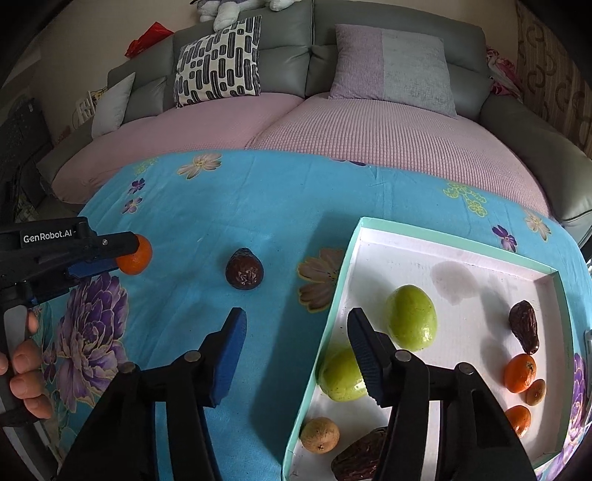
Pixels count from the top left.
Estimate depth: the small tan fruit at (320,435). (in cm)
10.6 cm
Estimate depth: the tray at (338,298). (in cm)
17.0 cm
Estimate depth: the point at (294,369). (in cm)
15.7 cm
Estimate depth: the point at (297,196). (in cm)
27.7 cm
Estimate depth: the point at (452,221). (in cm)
23.1 cm
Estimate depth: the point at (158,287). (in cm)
21.0 cm
